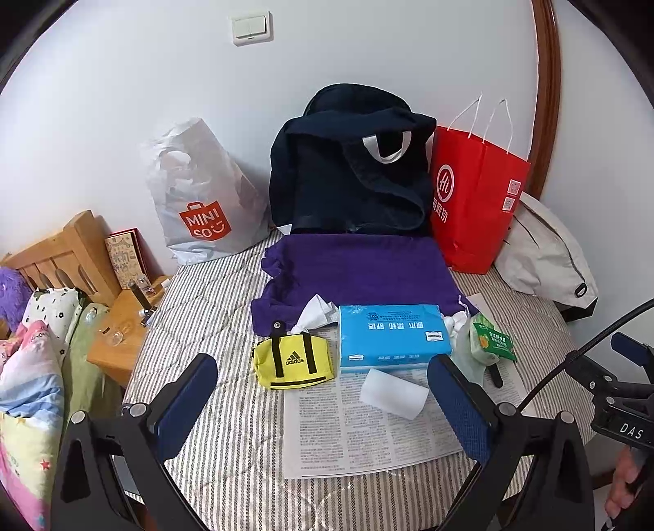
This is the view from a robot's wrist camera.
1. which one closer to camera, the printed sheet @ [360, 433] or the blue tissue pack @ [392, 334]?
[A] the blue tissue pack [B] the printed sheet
B
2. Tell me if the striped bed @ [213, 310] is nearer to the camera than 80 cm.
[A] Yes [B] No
A
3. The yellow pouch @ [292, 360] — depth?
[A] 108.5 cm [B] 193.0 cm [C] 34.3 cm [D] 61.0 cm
C
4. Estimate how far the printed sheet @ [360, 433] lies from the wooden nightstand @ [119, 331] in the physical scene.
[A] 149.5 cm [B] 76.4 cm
B
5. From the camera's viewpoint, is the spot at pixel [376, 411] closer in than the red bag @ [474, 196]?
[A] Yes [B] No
A
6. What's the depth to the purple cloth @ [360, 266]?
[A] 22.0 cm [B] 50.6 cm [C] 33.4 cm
B
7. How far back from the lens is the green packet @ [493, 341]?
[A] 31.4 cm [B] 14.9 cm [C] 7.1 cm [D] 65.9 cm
A
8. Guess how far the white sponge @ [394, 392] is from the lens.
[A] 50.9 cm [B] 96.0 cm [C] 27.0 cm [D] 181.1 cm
C
